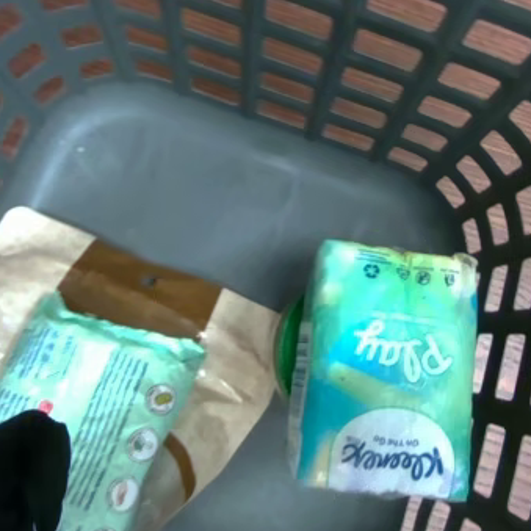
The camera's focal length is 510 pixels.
How much more forward travel do the fingers need to be level with the mint-green packet at (104, 375)? Report lengths in cm. Answer in a sentence. The approach depth from the fingertips to the mint-green packet at (104, 375) is about 9.8 centimetres.
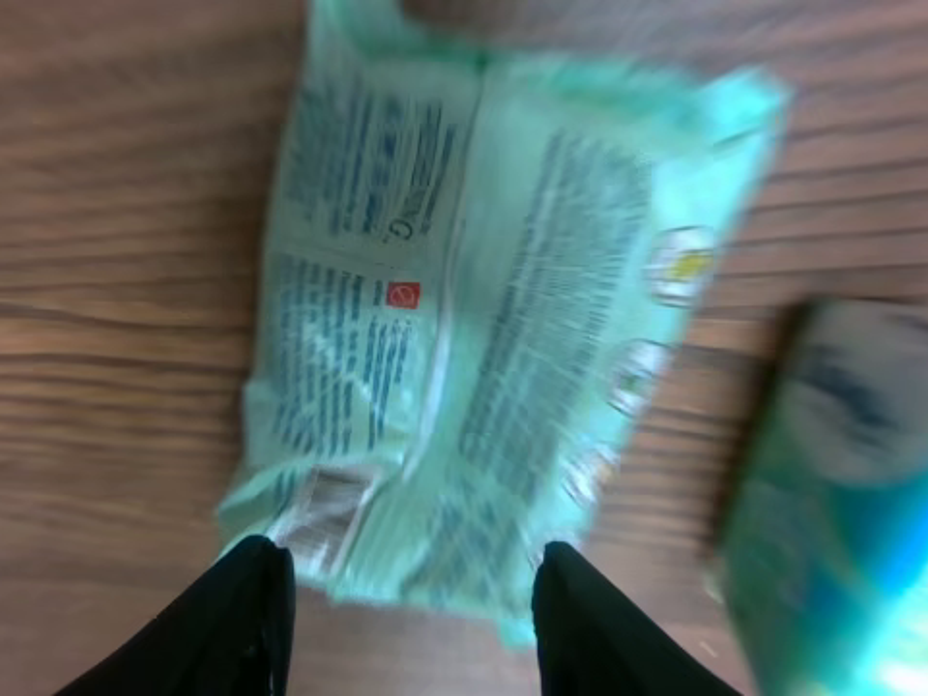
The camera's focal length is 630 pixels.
How much more forward travel do the fingers need to be level with the mint-green packet at (513, 184)? Report lengths in cm. Answer in a sentence. The approach depth from the fingertips to the mint-green packet at (513, 184) is about 4.5 centimetres.
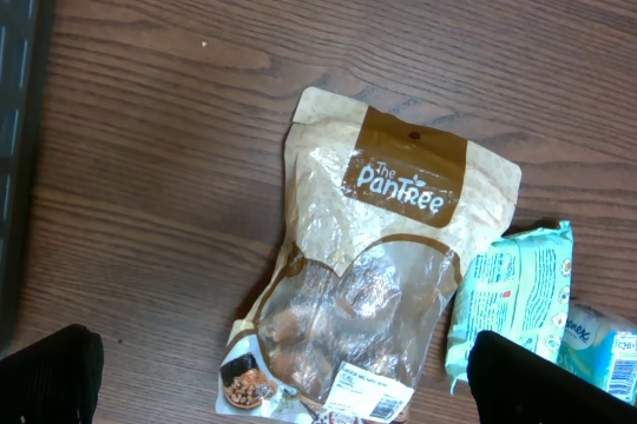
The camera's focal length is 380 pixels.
How much more forward travel do the fingers need to be level with the teal packet at (513, 289)? Report lengths in cm. Answer in a sentence. The approach depth from the fingertips to the teal packet at (513, 289) is about 13.5 centimetres.
